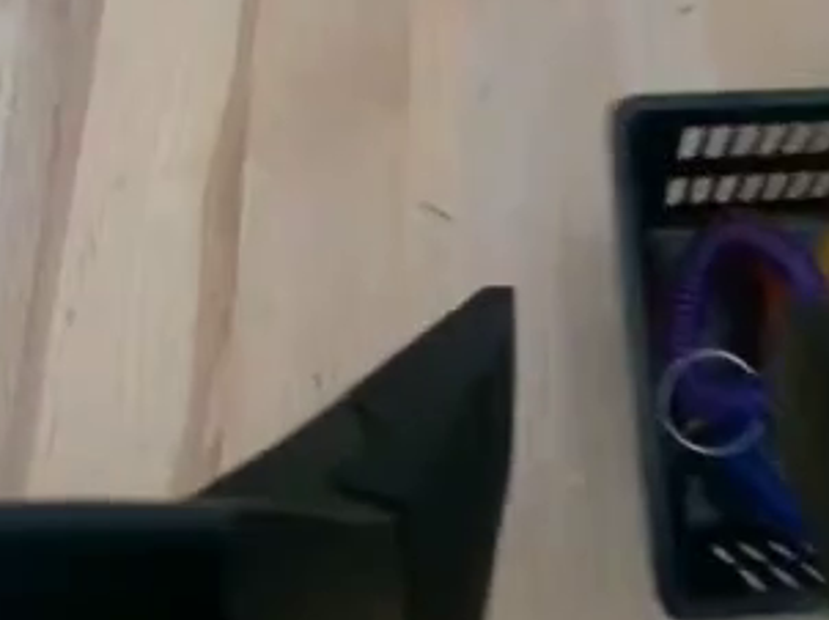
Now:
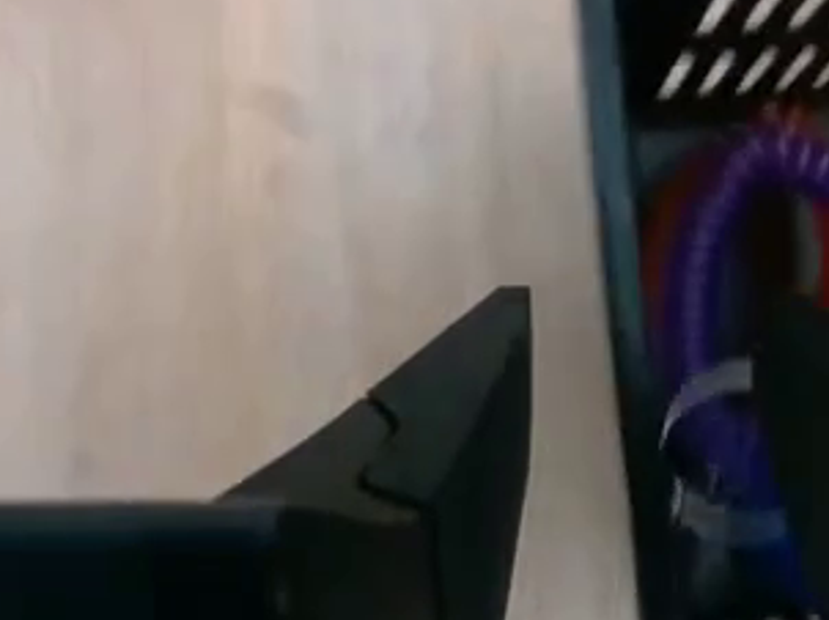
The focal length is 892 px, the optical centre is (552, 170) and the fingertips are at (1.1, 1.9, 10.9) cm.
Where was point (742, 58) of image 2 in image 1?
[716, 180]
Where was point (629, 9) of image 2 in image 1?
[639, 145]
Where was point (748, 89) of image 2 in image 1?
[724, 200]
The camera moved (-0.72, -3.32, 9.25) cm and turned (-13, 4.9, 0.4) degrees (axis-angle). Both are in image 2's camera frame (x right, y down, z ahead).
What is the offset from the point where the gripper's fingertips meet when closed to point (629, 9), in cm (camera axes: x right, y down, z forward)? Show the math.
In image 1: (639, 145)
Lens distortion: small
Without the rotation = (639, 145) rotated by (13, -4.9, -0.4) degrees = (563, -62)
Disparity in y = -62 - 9 = -71 px
Pixels from centre = -62 - 170 = -232 px
Depth = (focal length * move down - pixels from centre * move ahead) / disparity = (892 * (-3.32) - (-232) * 9.25) / (-71) = (-2961.44 - (-2146)) / (-71) = -815.44 / (-71) = 11.5 cm
Right of the camera = (x - centre x) * depth / focal length = (629 - 552) * 11.5 / 892 = 1.0 cm
Down from the camera = (y - centre y) * depth / focal length = (9 - 170) * 11.5 / 892 = -2.1 cm
From the fingertips = (right, down, depth) - fingertips = (1.0, -2.1, 11.5) - (1.1, 1.9, 10.9) = (-0.1, -4.0, 0.6) cm
Is that point where the fingertips would close? no
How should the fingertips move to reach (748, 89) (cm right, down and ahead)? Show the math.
In image 1: (724, 200)
Lens distortion: small
Without the rotation = (724, 200) rotated by (13, -4.9, -0.4) degrees = (648, -5)
Disparity in x = 648 - 748 = -100 px
Pixels from centre = 648 - 552 = 96 px
Depth = (focal length * move right - pixels from centre * move ahead) / disparity = (892 * (-0.72) - 96 * 9.25) / (-100) = (-642.24 - 888) / (-100) = -1530.24 / (-100) = 15.3 cm
Right of the camera = (x - centre x) * depth / focal length = (748 - 552) * 15.3 / 892 = 3.4 cm
Down from the camera = (y - centre y) * depth / focal length = (89 - 170) * 15.3 / 892 = -1.4 cm
From the fingertips = (right, down, depth) - fingertips = (3.4, -1.4, 15.3) - (1.1, 1.9, 10.9) = (2.3, -3.3, 4.4) cm
Is that point where the fingertips would close? no
